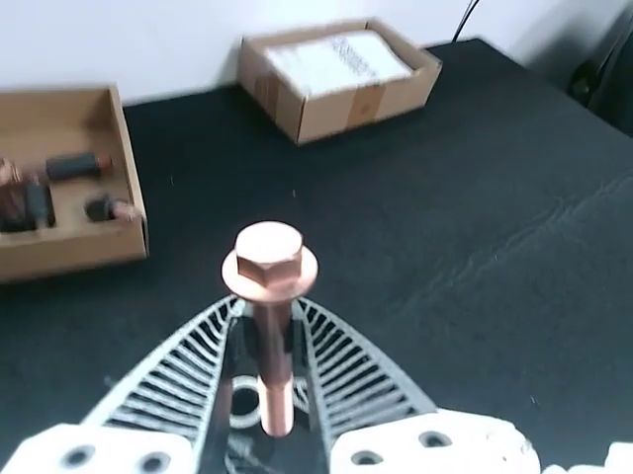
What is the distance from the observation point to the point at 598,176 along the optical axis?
60.9cm

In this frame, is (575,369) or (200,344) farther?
(575,369)

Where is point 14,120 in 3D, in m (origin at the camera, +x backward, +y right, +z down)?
(-0.471, -0.317, -0.127)

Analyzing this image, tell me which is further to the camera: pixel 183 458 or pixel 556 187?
pixel 556 187

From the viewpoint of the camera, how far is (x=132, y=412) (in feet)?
0.29

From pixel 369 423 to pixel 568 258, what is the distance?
48.1 cm

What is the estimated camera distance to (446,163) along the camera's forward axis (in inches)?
23.32

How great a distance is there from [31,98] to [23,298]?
0.23 metres

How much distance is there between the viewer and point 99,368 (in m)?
0.31

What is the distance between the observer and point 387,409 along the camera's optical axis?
0.09 metres

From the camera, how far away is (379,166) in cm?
56.9

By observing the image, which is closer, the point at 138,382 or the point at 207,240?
the point at 138,382

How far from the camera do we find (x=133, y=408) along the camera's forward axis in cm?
8.8

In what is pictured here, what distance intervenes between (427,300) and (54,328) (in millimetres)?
309

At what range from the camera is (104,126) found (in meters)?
0.51

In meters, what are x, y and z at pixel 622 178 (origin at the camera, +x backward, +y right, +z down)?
(-0.615, 0.423, -0.086)
